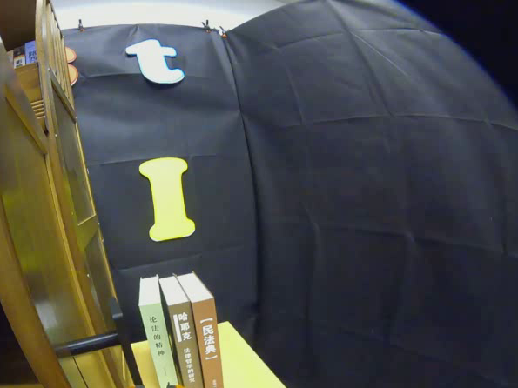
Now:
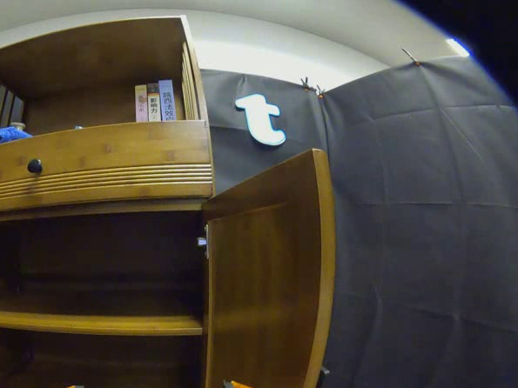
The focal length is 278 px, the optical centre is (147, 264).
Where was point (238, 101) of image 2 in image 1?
[129, 48]
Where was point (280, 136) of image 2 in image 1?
[178, 74]
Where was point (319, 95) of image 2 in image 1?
[223, 34]
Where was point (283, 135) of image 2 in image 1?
[181, 73]
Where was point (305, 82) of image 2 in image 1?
[206, 24]
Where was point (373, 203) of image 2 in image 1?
[290, 126]
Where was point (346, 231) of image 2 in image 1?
[266, 161]
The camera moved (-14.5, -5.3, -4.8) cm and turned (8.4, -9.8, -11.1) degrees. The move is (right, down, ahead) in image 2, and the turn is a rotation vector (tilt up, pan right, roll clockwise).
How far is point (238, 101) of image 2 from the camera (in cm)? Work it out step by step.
Match in image 1: (129, 48)
Lens distortion: too large to triangulate
Depth by eye ≈ 96.5 cm
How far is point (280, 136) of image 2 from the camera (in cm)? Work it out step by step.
Match in image 1: (178, 74)
Lens distortion: too large to triangulate
Depth by eye ≈ 97.2 cm
